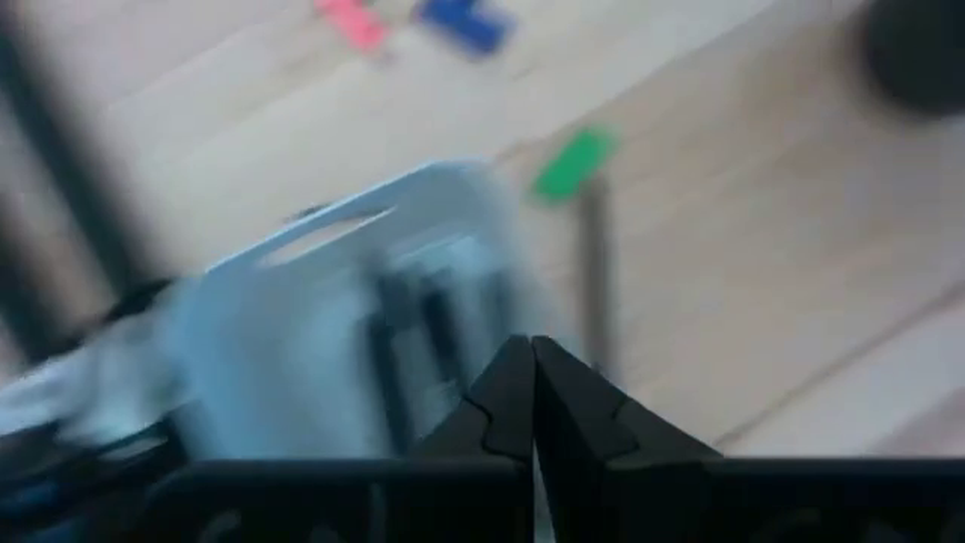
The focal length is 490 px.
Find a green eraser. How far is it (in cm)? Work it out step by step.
Pixel: (570, 168)
Edges: (545, 197), (604, 131)
Span in the image = sqrt((604 - 545)^2 + (197 - 131)^2) = 89 px
Actual span: about 5.0 cm
Distance = focal length * actual span / span in the image = 490 * 5.0 / 89 = 27.5 cm
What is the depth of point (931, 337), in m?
0.270
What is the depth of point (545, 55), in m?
0.275
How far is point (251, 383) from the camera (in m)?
0.250
